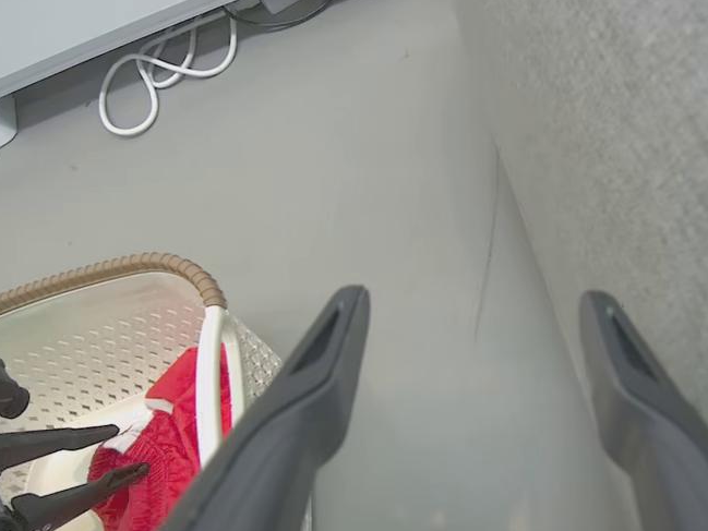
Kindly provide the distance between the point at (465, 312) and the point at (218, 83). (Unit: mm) About 453 mm.
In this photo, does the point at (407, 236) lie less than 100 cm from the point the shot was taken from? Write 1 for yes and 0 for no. 1
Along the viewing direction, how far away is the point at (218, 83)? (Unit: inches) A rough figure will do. About 28 in.
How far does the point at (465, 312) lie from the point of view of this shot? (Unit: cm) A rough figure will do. About 43 cm.
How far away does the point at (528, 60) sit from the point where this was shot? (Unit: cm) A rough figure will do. About 16 cm.
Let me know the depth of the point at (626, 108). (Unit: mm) About 107 mm.
